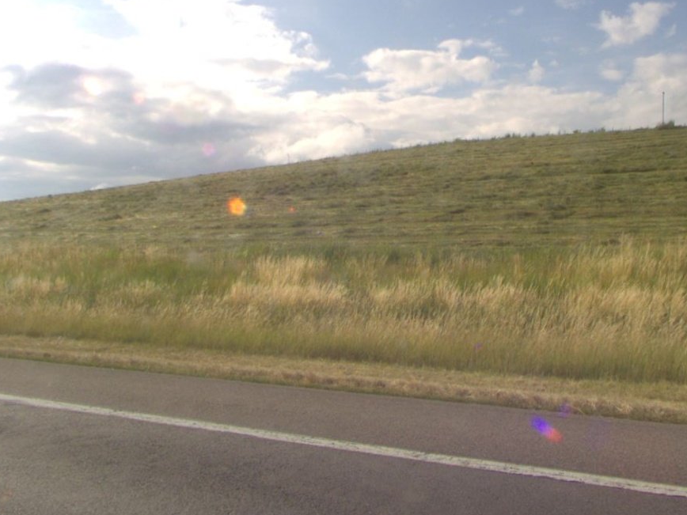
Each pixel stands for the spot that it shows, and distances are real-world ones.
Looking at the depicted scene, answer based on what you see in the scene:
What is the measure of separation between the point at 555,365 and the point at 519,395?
2.93 meters

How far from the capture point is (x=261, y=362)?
45.7 feet

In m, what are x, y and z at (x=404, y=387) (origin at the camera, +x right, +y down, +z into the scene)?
(0.86, 1.73, 10.68)

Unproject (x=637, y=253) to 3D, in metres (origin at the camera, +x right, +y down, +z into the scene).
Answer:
(8.89, -0.12, 23.12)

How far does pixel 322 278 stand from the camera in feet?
81.1

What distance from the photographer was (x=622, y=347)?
12152 mm

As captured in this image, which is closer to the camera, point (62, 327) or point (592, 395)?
point (592, 395)

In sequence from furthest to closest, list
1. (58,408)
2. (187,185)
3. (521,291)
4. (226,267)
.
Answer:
1. (187,185)
2. (226,267)
3. (521,291)
4. (58,408)

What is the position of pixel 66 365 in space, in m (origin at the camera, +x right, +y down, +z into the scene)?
(-4.71, 1.78, 13.48)

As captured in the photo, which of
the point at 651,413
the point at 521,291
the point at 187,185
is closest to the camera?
the point at 651,413

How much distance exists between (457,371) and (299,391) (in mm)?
3395

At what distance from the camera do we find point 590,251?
2527 centimetres

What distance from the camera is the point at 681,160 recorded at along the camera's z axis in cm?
5187

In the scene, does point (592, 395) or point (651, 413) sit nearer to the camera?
point (651, 413)

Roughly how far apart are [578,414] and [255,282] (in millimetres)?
17955

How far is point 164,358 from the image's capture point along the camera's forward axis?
48.8ft

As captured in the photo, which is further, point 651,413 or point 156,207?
point 156,207

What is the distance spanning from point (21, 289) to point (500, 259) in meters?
17.6

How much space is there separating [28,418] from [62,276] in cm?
2538

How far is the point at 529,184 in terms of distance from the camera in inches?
1885

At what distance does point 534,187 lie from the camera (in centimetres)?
4718

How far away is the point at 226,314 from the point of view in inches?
755

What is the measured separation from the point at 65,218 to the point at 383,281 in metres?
45.2
